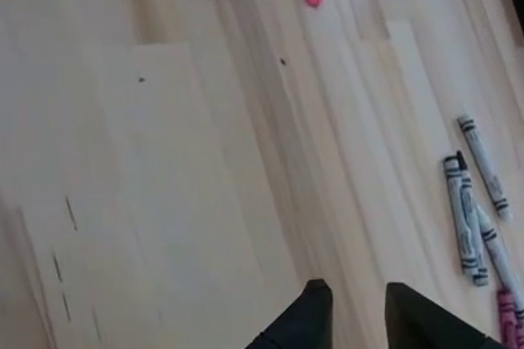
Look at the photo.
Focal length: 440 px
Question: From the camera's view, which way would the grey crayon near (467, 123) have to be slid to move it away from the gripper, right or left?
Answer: right

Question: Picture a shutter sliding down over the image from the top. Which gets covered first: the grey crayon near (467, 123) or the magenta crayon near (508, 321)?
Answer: the grey crayon

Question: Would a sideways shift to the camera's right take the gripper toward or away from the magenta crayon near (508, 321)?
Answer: toward

